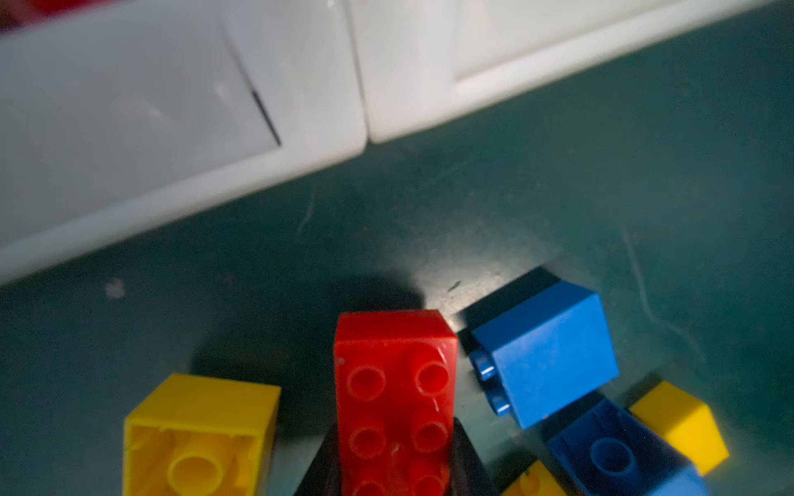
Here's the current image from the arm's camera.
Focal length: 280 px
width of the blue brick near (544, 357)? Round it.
4 centimeters

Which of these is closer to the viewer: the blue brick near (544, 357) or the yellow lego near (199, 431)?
the yellow lego

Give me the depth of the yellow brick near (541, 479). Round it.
11 centimeters

